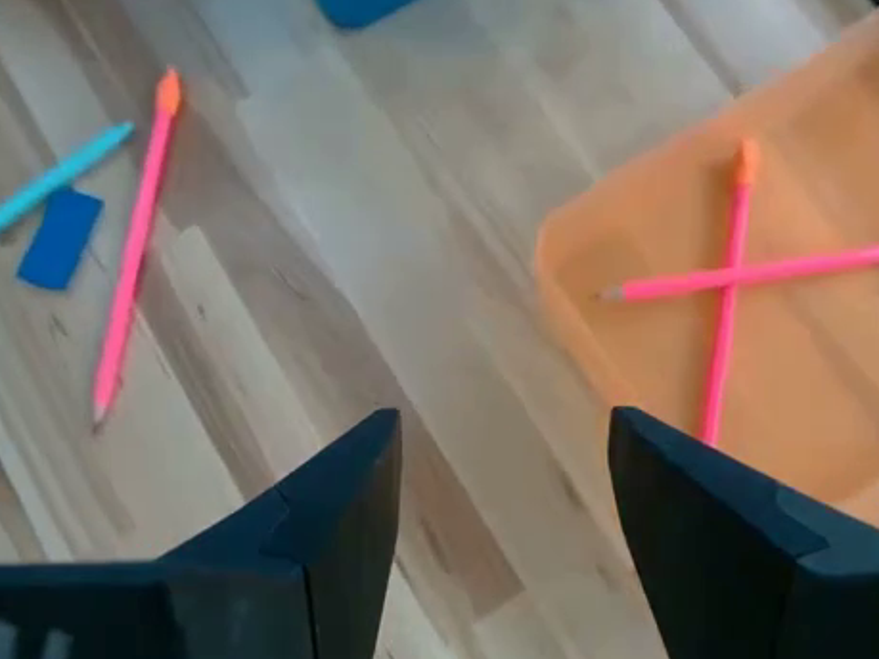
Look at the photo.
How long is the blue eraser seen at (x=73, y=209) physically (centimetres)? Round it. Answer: 5 centimetres
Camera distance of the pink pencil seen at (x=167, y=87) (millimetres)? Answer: 314 millimetres
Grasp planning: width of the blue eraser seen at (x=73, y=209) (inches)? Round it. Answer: 1 inch
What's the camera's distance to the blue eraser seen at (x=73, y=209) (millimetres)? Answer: 306 millimetres
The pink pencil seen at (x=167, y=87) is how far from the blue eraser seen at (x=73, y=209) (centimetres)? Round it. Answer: 8 centimetres
